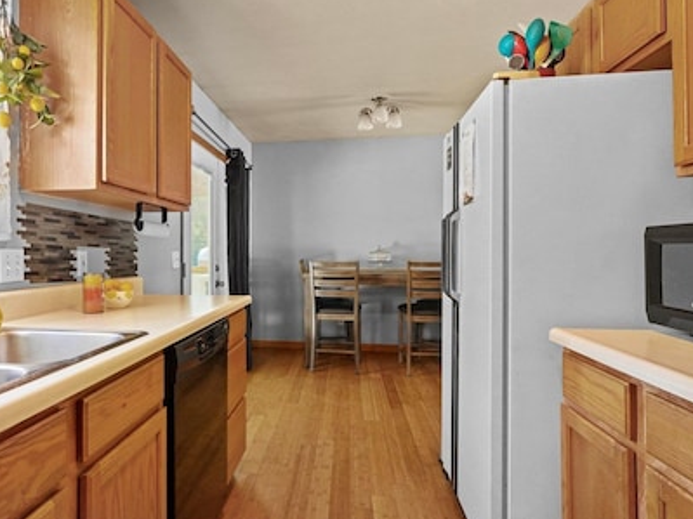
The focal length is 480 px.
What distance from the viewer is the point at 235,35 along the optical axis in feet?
8.60

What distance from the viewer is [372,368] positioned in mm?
4485

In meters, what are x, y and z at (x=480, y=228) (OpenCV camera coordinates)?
(0.43, -0.11, 1.71)

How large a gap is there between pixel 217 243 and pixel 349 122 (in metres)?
1.68

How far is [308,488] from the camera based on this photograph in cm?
220

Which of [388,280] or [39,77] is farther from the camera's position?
[388,280]

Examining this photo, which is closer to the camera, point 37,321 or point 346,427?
point 37,321

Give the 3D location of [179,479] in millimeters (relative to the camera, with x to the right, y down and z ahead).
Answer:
(-486, 637, 1350)

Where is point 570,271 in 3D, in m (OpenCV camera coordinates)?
(0.66, 0.03, 1.58)

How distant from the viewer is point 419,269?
435 cm

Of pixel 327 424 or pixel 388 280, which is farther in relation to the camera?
pixel 388 280

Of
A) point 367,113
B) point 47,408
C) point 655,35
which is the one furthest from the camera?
point 367,113

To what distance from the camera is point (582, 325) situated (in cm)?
158

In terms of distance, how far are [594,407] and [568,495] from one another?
0.32m

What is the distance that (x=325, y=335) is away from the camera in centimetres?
512

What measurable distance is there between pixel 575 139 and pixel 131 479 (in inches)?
60.4

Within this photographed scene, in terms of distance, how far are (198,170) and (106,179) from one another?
8.44 feet

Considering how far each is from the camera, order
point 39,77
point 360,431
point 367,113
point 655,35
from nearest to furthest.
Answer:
point 39,77
point 655,35
point 360,431
point 367,113

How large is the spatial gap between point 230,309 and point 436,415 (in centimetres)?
192

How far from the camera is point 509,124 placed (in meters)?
1.56

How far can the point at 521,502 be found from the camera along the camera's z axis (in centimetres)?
158

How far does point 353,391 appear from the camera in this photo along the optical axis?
3736 mm

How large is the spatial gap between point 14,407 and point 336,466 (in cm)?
203
